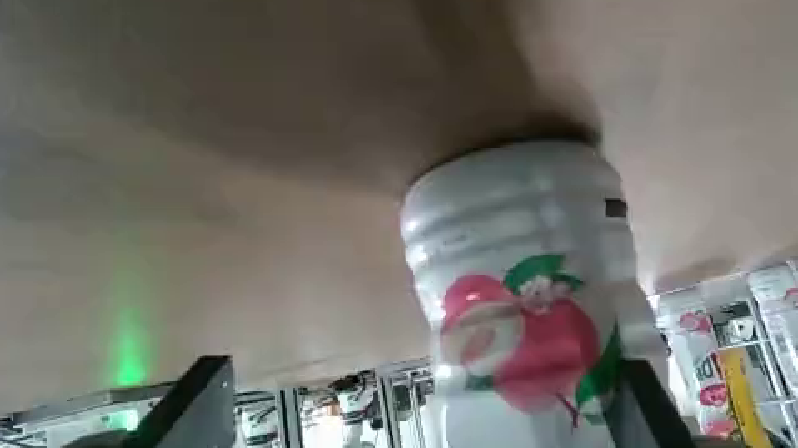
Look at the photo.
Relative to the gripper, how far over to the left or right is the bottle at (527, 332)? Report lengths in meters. right by 0.02 meters
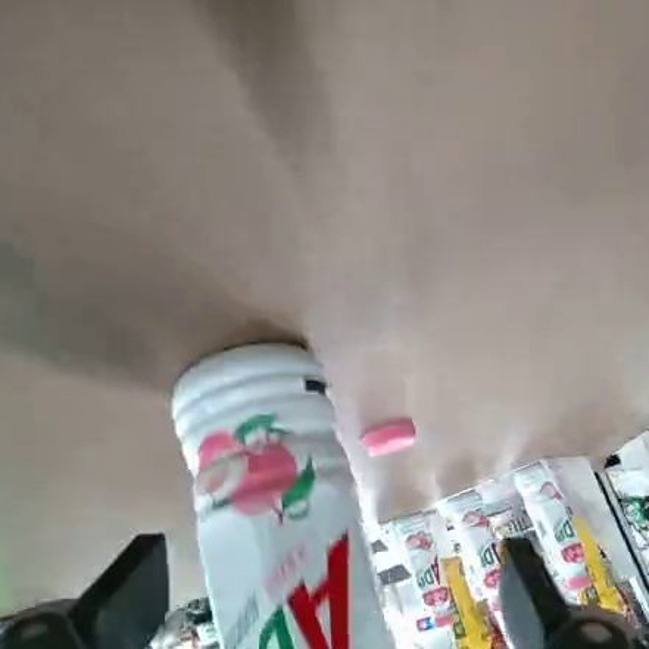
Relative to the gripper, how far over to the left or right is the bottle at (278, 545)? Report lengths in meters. left by 0.02 meters
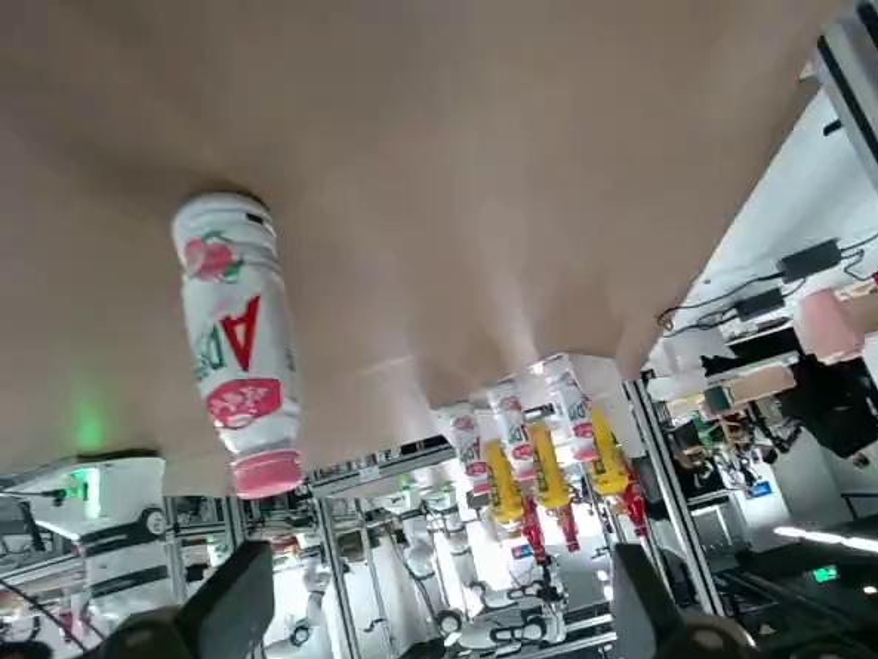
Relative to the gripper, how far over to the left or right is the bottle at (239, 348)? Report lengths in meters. left by 0.14 meters
